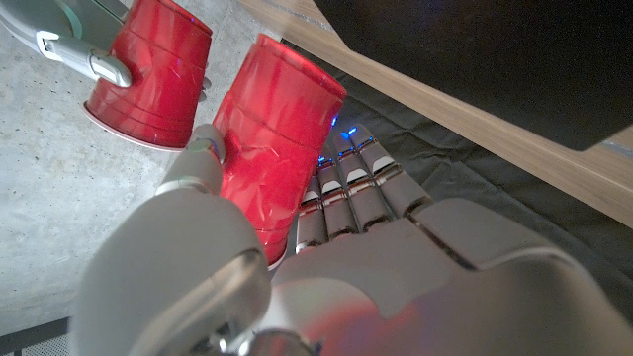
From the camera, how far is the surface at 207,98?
About 94.0 cm.
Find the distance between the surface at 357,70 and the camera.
About 59.9 cm.
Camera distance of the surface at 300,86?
About 11.2 cm.
